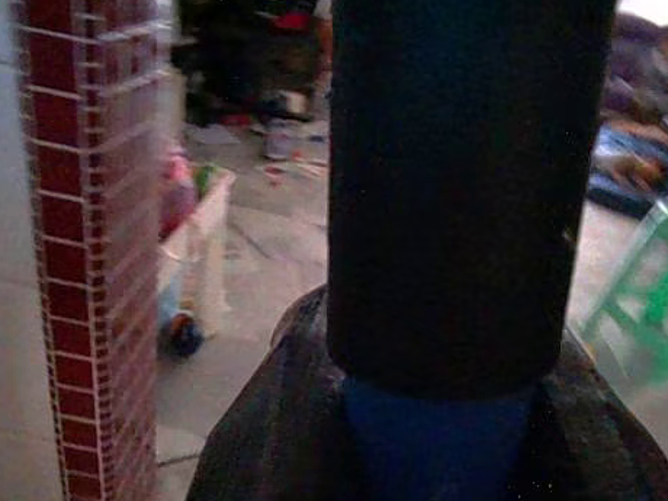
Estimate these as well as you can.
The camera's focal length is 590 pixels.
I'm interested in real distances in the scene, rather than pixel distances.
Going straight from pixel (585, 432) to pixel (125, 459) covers 34.2 inches.
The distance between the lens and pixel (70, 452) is 30.0 inches.
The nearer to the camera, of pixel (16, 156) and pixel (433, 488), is pixel (433, 488).
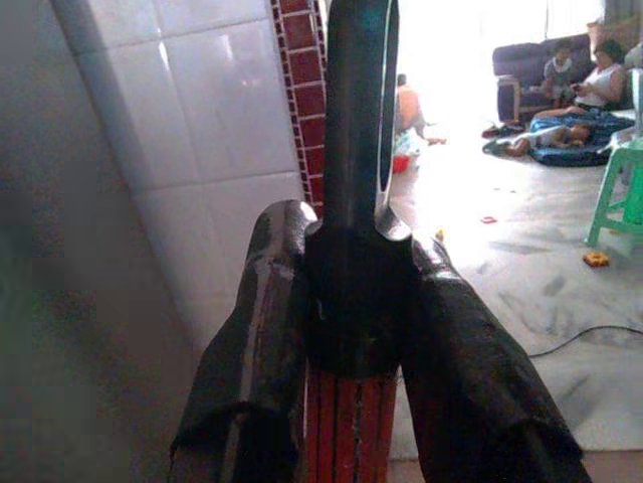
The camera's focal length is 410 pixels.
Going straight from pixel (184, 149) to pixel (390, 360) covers 29.1 inches.
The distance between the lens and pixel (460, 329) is 2.5 inches.
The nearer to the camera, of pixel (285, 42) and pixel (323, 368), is pixel (323, 368).
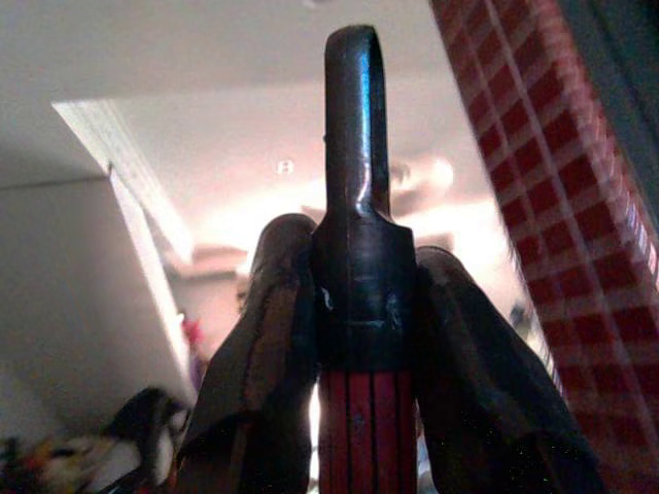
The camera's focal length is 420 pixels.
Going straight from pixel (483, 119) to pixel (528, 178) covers 4.6 inches.
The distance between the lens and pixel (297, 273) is 2.9 inches.
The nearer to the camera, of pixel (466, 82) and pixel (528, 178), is pixel (528, 178).
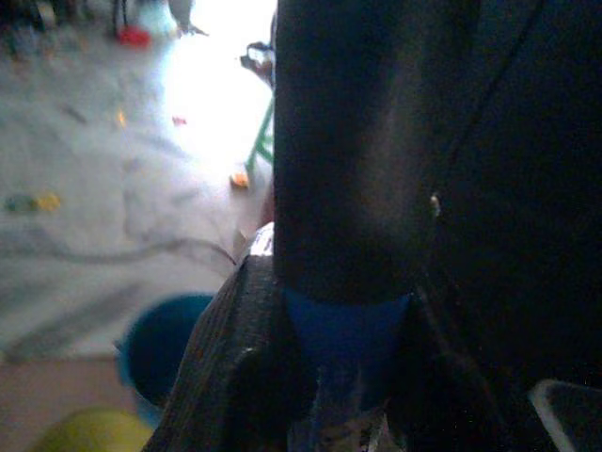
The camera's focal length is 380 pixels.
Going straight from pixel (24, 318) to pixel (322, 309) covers 43.4 inches.
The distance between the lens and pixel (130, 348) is 27.6 inches.
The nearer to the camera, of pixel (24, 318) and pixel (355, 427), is pixel (355, 427).
